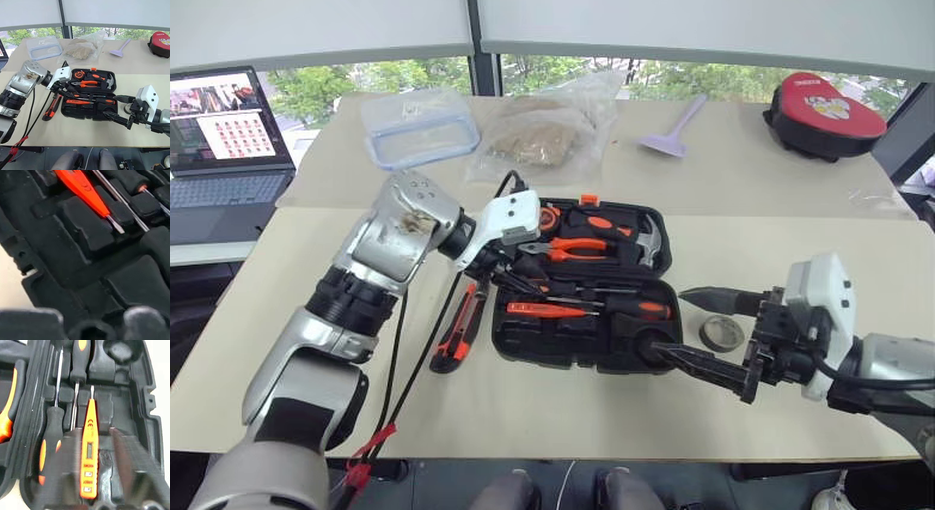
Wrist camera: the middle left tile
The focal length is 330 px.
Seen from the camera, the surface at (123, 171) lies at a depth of 0.267 m.
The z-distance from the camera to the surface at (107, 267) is 0.231 m.
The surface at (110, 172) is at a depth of 0.272 m.
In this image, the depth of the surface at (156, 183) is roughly 0.263 m.
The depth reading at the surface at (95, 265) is 0.234 m.
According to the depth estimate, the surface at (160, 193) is 0.255 m from the camera.
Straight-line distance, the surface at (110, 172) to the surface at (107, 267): 0.086 m.
